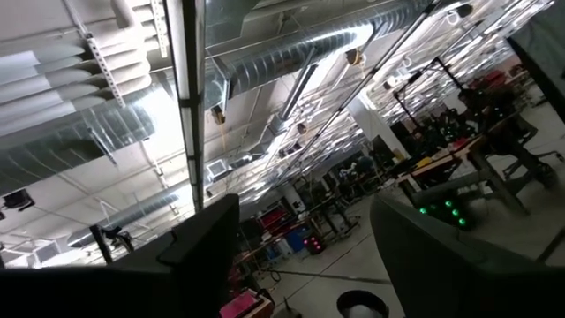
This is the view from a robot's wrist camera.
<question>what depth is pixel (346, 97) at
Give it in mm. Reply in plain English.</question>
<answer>From the viewpoint of this photo, pixel (346, 97) is 5298 millimetres away.</answer>
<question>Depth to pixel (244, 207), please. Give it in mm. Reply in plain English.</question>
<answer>Along the camera's viewing axis, pixel (244, 207) is 5817 millimetres out.</answer>
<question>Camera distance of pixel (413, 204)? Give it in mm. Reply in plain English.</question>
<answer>Pixel (413, 204) lies at roughly 3698 millimetres from the camera.</answer>
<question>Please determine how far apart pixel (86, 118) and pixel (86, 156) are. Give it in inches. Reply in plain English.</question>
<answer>Going straight from pixel (86, 118) to pixel (86, 156) covers 19.3 inches.</answer>
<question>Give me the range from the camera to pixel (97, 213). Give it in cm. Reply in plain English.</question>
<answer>Relative to the camera, pixel (97, 213) sits at a depth of 435.3 centimetres.</answer>
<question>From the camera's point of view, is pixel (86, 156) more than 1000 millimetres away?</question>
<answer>yes</answer>
